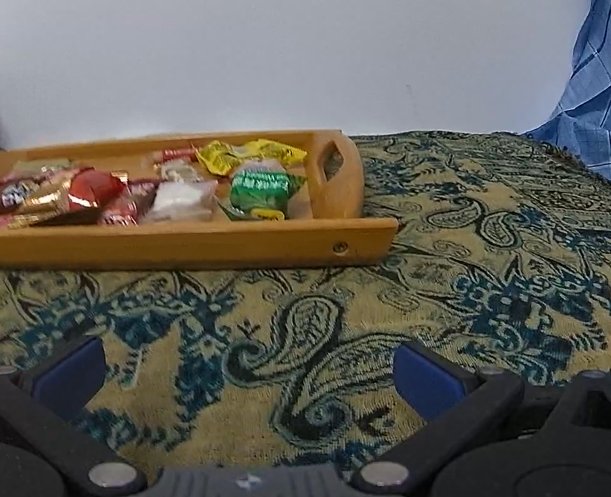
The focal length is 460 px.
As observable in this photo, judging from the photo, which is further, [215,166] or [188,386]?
[215,166]

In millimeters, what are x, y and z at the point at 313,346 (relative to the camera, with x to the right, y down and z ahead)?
(4, 42, 198)

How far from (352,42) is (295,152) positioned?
314 millimetres

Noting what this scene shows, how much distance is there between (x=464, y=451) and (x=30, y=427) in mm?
70

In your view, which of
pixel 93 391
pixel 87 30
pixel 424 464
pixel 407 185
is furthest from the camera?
pixel 87 30

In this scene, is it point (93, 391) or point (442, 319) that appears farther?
point (442, 319)

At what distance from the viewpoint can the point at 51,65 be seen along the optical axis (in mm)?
597

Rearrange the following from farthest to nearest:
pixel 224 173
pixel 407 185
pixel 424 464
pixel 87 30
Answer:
pixel 87 30, pixel 407 185, pixel 224 173, pixel 424 464

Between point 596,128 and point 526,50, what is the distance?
172mm

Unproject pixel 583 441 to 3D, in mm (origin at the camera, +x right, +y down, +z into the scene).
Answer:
(45, 31, 60)

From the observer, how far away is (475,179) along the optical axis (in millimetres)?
406

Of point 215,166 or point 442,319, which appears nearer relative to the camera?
point 442,319

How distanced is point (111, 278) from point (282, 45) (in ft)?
1.593

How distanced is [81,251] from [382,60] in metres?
0.533

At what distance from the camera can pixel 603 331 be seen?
20.2 centimetres

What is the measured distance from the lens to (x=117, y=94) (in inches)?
24.73

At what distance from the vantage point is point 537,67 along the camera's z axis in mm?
643

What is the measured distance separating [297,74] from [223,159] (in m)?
0.324

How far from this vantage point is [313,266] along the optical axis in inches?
10.14

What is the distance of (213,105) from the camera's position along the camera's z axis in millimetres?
646

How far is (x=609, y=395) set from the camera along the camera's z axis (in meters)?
0.074

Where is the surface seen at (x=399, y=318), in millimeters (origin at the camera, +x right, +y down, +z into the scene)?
(44, 33, 215)

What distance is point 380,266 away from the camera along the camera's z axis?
258 millimetres
